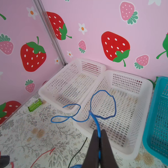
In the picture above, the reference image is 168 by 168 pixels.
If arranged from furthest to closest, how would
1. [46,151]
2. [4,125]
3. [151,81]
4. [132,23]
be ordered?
[4,125] > [151,81] > [46,151] > [132,23]

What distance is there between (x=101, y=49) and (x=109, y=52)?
5.6cm

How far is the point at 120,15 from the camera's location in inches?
16.17

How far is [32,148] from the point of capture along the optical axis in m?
0.48

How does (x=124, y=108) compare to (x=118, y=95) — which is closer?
(x=124, y=108)

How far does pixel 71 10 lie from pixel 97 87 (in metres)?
0.43

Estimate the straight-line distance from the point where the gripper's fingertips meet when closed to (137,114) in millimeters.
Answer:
406

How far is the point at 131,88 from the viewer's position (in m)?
0.51

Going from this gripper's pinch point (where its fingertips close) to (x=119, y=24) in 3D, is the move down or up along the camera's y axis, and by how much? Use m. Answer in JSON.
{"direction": "up", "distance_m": 0.324}

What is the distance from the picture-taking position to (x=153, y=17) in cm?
33.8

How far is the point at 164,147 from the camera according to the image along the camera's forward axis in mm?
331

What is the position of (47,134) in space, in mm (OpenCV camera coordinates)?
(-173, 232, 508)

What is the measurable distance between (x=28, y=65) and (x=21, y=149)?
45.4 centimetres

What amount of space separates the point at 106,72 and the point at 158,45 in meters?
0.28

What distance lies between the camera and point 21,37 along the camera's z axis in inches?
24.51

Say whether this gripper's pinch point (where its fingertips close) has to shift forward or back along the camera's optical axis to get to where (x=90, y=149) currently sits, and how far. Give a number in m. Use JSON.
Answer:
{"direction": "back", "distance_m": 0.024}

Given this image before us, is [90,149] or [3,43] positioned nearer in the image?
[90,149]

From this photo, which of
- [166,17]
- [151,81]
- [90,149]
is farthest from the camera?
[151,81]

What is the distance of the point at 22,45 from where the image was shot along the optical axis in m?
0.64

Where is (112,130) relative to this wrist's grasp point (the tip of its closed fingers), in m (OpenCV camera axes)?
(0.120, 0.153, 0.329)

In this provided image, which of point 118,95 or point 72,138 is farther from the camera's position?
point 118,95

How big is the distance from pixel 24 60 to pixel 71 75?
0.30m

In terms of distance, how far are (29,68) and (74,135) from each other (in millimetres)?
514

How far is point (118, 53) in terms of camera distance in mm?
535

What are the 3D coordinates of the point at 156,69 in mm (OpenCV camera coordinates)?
(400, -73, 454)

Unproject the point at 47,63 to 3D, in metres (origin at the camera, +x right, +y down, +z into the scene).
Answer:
(-0.279, -0.153, 0.805)

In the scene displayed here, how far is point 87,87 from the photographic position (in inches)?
24.79
